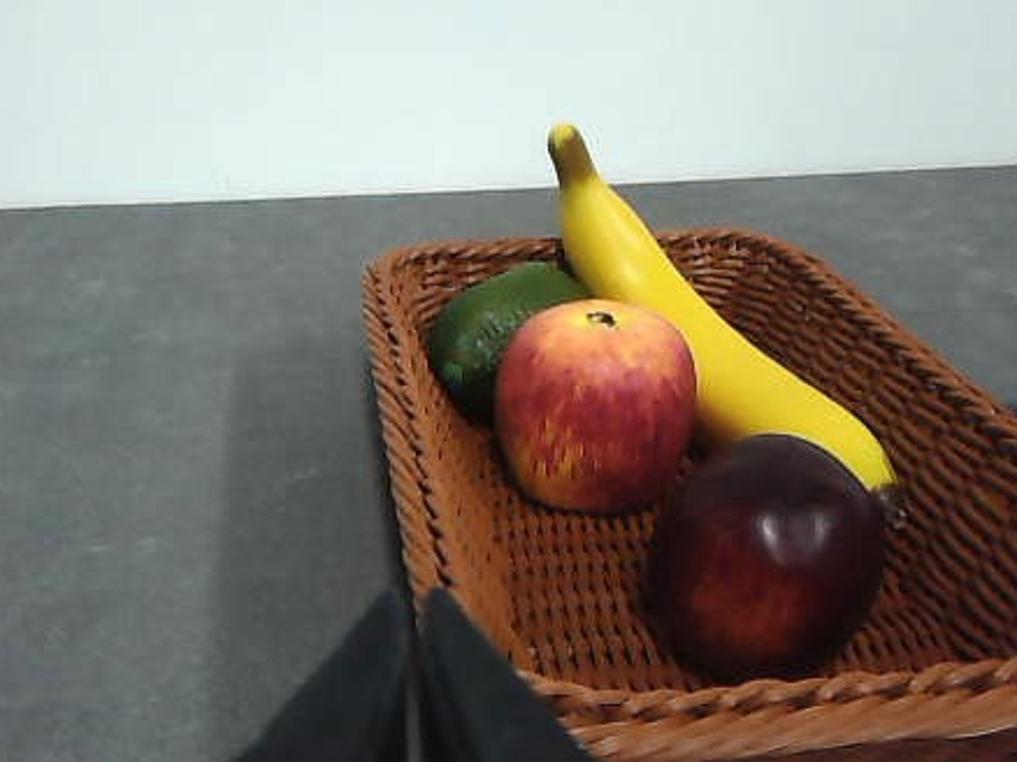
Would shifting the red-orange apple-like fruit located at (x=595, y=379) a little to the left in the picture bring it closer to the banana there?
Answer:
no
Suppose the planner mirrors the frame horizontally. Which side, left or right, holds the banana?
Answer:
left
